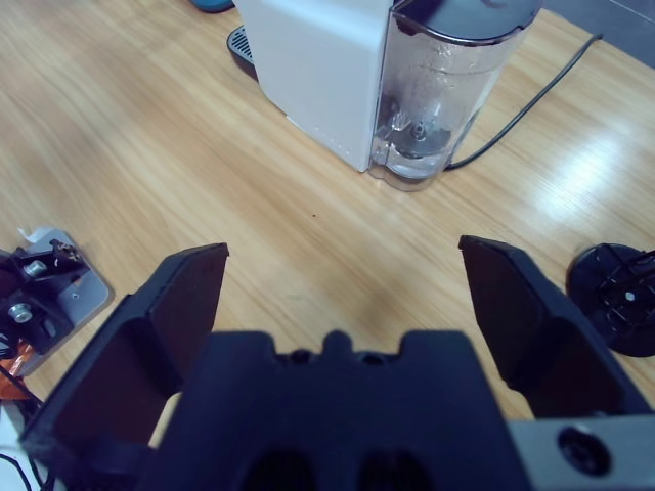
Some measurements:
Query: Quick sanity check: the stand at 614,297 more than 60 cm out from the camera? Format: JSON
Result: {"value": false}
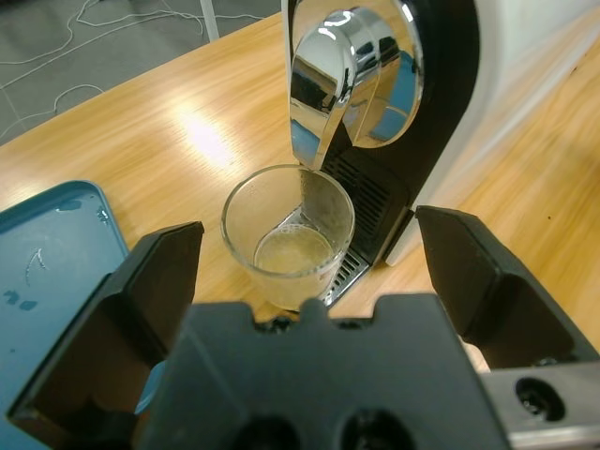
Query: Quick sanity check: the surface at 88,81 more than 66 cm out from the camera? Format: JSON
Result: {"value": true}
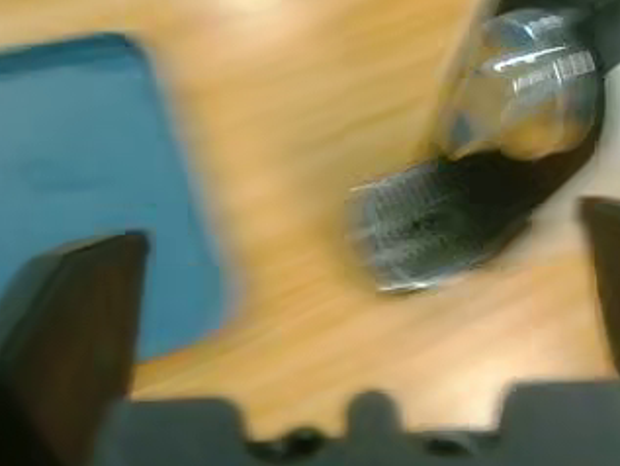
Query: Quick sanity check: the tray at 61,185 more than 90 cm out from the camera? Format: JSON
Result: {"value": false}
